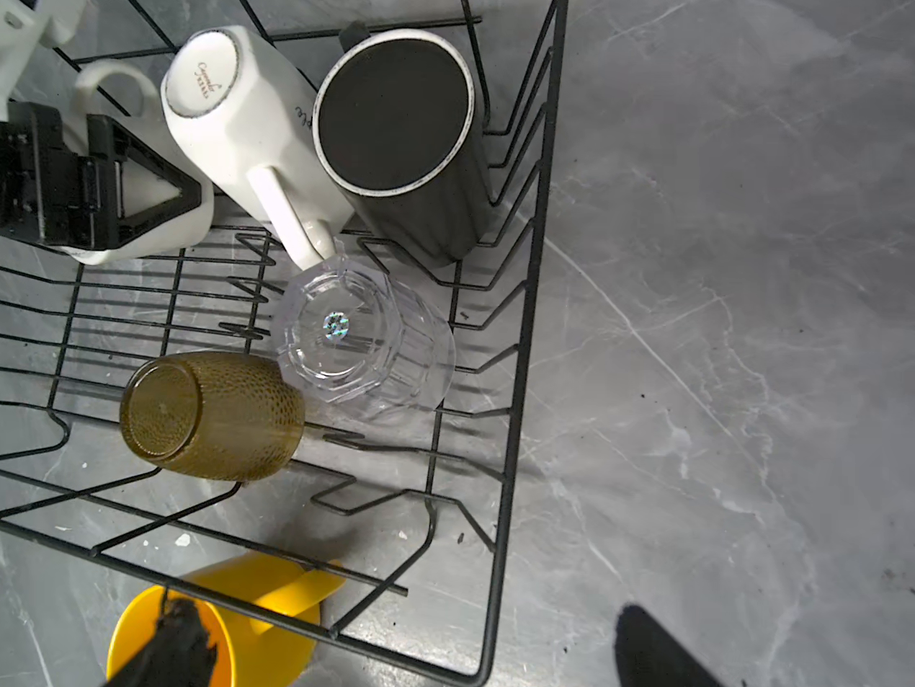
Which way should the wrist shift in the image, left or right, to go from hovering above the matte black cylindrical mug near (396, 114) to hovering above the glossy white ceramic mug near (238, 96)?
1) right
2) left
2
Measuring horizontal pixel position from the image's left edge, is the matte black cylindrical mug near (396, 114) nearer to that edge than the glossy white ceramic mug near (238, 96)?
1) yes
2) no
2
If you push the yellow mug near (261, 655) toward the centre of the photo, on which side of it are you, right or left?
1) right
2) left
2
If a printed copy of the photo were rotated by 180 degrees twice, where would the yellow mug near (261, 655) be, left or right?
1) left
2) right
1
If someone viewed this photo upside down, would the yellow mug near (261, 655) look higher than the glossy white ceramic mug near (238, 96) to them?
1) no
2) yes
2
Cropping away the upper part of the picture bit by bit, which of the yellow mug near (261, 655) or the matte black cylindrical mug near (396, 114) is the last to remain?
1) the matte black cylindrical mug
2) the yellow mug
2
